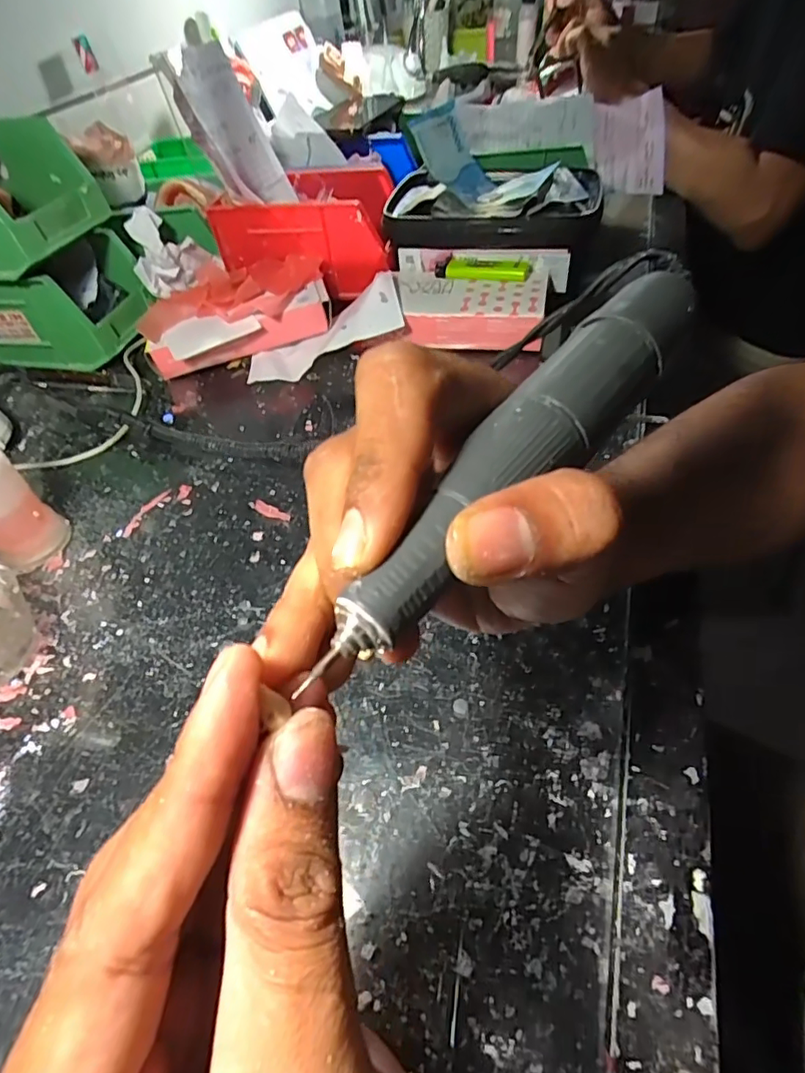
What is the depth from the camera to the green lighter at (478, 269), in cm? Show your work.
Opposite edges: (437, 268), (532, 271)
True size across the line of sight ≈ 8.1 cm
Size in the image = sqrt((532 - 437)^2 + (271 - 268)^2) = 95 px
Focal length ≈ 550 px
Distance from the camera = focal length * true size / size in the image = 550 * 8.1 / 95 = 46.9 cm
